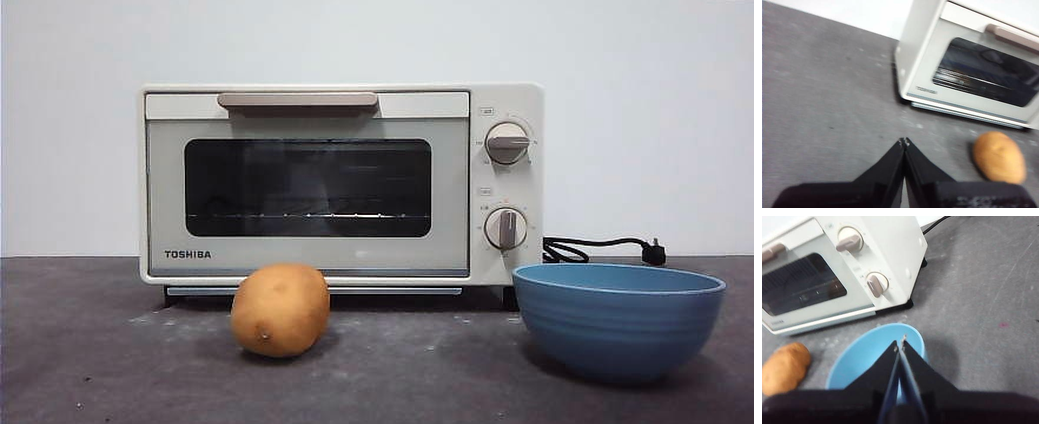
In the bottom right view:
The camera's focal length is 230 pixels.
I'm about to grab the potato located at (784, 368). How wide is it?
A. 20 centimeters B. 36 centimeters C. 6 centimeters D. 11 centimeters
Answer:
C
